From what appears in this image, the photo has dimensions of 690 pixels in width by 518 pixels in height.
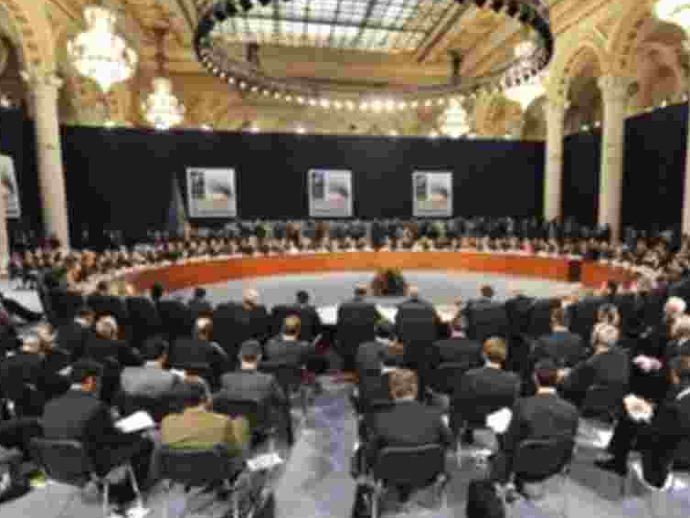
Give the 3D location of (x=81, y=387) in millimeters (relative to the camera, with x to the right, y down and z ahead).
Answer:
(-1781, 869, 3312)

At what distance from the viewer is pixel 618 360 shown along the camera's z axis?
4.06 metres

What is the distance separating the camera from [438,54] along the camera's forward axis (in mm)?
18415

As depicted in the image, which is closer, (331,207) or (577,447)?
(577,447)

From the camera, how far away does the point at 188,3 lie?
13833 mm

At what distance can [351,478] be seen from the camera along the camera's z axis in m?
3.78

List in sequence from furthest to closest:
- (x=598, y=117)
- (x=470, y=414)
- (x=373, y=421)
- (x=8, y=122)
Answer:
(x=598, y=117) > (x=8, y=122) > (x=470, y=414) > (x=373, y=421)

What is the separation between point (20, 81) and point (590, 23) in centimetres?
1815

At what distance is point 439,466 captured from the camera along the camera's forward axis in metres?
2.89

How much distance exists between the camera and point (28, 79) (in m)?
11.8

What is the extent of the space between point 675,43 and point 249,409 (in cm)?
1755

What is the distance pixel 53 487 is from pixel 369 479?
240cm

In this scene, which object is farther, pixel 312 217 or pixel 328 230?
pixel 312 217

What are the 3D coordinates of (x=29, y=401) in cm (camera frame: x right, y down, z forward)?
(-267, 120, 417)

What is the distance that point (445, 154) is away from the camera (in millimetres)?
18330

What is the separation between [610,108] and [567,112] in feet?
29.8

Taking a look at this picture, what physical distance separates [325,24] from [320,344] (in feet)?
44.9

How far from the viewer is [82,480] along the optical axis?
3.10m

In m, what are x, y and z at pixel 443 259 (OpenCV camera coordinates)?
(3.06, 0.01, 14.06)

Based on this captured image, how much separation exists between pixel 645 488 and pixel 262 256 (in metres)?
11.1

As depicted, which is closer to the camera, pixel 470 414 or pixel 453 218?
pixel 470 414

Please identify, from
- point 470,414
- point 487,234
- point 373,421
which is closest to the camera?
point 373,421

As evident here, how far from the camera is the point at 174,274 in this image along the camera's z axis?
38.2 ft
